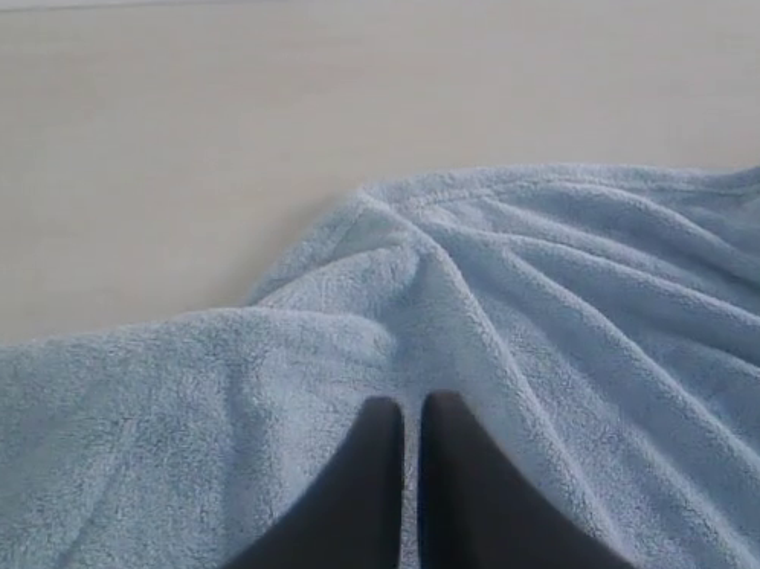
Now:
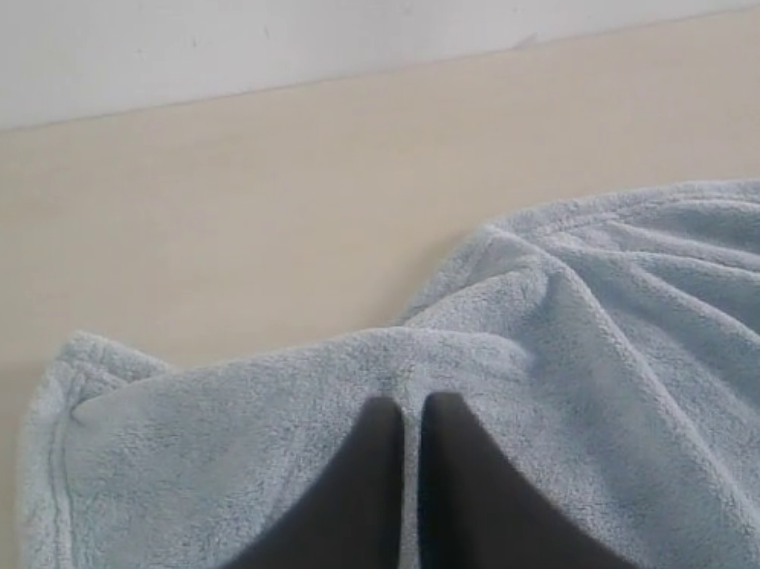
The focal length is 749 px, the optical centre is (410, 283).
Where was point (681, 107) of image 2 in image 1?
[560, 80]
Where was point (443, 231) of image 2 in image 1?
[309, 195]
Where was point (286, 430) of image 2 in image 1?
[113, 424]
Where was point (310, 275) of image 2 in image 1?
[154, 236]
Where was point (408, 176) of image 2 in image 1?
[273, 128]
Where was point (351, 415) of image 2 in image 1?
[193, 407]
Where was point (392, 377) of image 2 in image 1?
[243, 364]
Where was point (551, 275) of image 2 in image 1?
[423, 255]
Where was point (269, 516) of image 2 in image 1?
[90, 520]
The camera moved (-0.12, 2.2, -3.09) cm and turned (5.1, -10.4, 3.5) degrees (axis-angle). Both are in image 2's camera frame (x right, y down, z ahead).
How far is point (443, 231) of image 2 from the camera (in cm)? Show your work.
Same point in image 1: (309, 195)
Lens distortion: small
Without the rotation = (309, 195) rotated by (-5.1, 10.4, -3.5) degrees = (443, 265)
Shift in y = 265 - 231 = 34 px
Pixels from centre = 265 - 283 = -18 px
Depth = (focal length · move down - pixels from centre · move ahead) / shift = (749 · 2.2 - (-18) · (-3.09)) / 34 = (1647.8 - 55.62) / 34 = 1592.18 / 34 = 46.8 cm
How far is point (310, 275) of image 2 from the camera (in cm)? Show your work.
Same point in image 1: (154, 236)
Lens distortion: small
Without the rotation = (154, 236) rotated by (-5.1, 10.4, -3.5) degrees = (298, 314)
Shift in y = 314 - 275 = 39 px
Pixels from centre = 314 - 283 = 31 px
Depth = (focal length · move down - pixels from centre · move ahead) / shift = (749 · 2.2 - 31 · (-3.09)) / 39 = (1647.8 - (-95.79)) / 39 = 1743.59 / 39 = 44.7 cm
